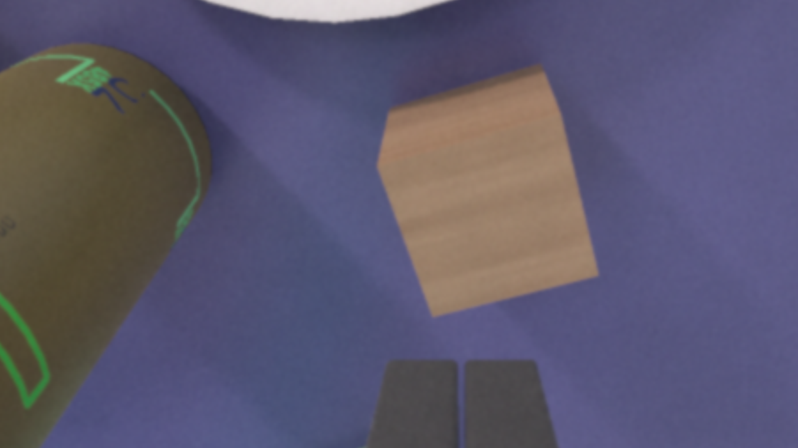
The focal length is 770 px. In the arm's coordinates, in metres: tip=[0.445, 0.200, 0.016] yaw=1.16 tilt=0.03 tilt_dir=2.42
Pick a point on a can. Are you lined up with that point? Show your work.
Can: at (13, 277)
Where the gripper would land: (457, 195)
Gap right in the picture: about -0.066 m
Gap up in the picture: about 0.011 m, ignoring height (the point only appears below the landing spot because of the viewpoint)
Picture right, in the arm's axes = (cos(yaw), sin(yaw)) = (cos(1.16), sin(1.16)) = (0.399, 0.917)
Picture up, in the arm's axes = (-sin(yaw), cos(yaw)) = (-0.917, 0.399)
Move = gap right * picture right + gap up * picture up = -0.066 * (0.399, 0.917) + 0.011 * (-0.917, 0.399) = (-0.036, -0.056) m
Goal = tip + move = (0.445, 0.200) + (-0.036, -0.056) = (0.409, 0.144) m
Distance to move = sqrt((-0.036)^2 + (-0.056)^2) = 0.067 m
Lined up (within 0.02 m)? 0.067 >= 0.02, so no
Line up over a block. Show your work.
Block: at (485, 192)
Where the gripper would land: (457, 195)
Gap right in the picture: about 0.006 m
Gap up in the picture: about 0.001 m
Picture right, in the arm's axes = (cos(yaw), sin(yaw)) = (cos(1.16), sin(1.16)) = (0.399, 0.917)
Picture up, in the arm's axes = (-sin(yaw), cos(yaw)) = (-0.917, 0.399)
Move = gap right * picture right + gap up * picture up = 0.006 * (0.399, 0.917) + 0.001 * (-0.917, 0.399) = (0.001, 0.006) m
Goal = tip + move = (0.445, 0.200) + (0.001, 0.006) = (0.446, 0.206) m
Distance to move = sqrt(0.001^2 + 0.006^2) = 0.006 m
Lined up already (within 0.02 m)? 0.006 < 0.02, so yes
